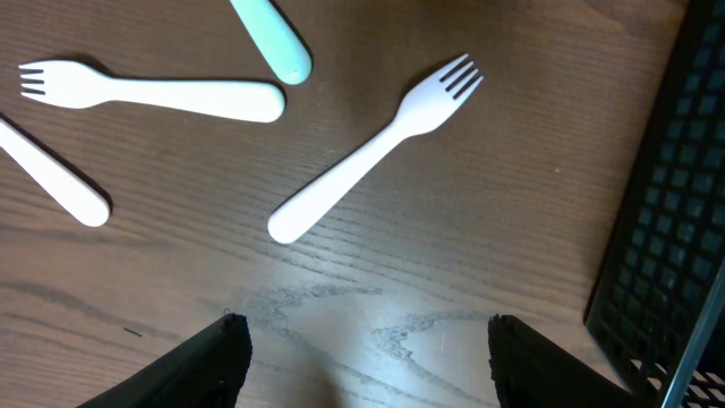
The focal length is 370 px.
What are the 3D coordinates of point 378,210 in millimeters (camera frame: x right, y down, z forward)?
(8, 3, 233)

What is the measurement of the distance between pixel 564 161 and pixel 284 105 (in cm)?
17.3

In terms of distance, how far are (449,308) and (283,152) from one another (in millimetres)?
149

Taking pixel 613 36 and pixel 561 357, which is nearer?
pixel 561 357

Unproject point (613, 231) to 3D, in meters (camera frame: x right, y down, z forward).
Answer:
(0.158, 0.017, 0.232)

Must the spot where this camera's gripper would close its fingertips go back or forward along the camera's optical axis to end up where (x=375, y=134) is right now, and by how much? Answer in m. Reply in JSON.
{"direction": "forward", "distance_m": 0.127}

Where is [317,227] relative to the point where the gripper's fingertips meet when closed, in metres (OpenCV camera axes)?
(-0.030, -0.019, 0.141)

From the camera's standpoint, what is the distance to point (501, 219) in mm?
232

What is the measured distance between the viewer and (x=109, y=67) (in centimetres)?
21.8

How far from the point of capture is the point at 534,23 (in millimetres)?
206

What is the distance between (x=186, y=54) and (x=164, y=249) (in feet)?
0.41

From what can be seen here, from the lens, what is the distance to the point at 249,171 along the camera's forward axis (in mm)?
230

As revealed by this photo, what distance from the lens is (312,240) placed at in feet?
0.78

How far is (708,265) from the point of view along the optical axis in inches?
6.28

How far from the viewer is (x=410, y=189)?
229 mm

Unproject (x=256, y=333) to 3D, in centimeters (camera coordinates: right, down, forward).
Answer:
(-7.6, 9.0, 25.5)

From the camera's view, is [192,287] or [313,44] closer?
[313,44]

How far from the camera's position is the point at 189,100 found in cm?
21.7

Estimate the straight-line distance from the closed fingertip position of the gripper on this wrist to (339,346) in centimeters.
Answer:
17.4

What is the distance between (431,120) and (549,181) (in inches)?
3.34

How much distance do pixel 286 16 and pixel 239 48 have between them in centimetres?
3.3

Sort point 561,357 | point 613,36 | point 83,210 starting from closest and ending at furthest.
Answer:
point 561,357 < point 613,36 < point 83,210

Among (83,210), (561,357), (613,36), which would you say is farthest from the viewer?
(83,210)

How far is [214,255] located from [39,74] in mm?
147

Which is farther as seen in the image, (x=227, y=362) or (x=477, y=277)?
(x=477, y=277)

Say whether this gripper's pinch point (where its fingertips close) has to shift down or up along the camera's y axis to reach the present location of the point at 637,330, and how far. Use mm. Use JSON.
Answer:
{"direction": "down", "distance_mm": 33}

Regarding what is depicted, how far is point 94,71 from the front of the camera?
0.21m
